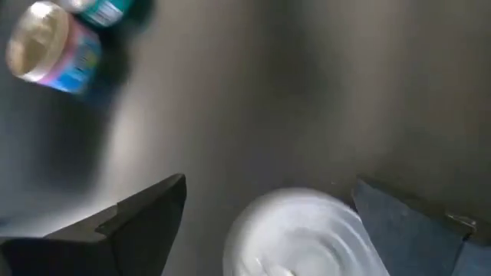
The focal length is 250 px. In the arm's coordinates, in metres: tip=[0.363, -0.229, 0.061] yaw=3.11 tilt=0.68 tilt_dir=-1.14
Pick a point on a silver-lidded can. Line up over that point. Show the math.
Silver-lidded can: pixel (295, 234)
Going straight down, the gripper lands at: (294, 190)
Gap right in the picture ≈ -0.001 m
Gap up in the picture ≈ -0.028 m
Picture right, in the arm's axes = (cos(yaw), sin(yaw)) = (cos(3.11), sin(3.11)) = (-1.000, 0.032)
Picture up, in the arm's axes = (-sin(yaw), cos(yaw)) = (-0.032, -1.000)
Move = gap right × picture right + gap up × picture up = -0.001 × (-1.000, 0.032) + (-0.028) × (-0.032, -1.000) = (0.002, 0.028) m
Target = tip + move = (0.363, -0.229) + (0.002, 0.028) = (0.365, -0.201) m
Length of the move = √(0.002² + 0.028²) = 0.028 m
Lined up before moving (within 0.02 m)? 0.028 ≥ 0.02, so no
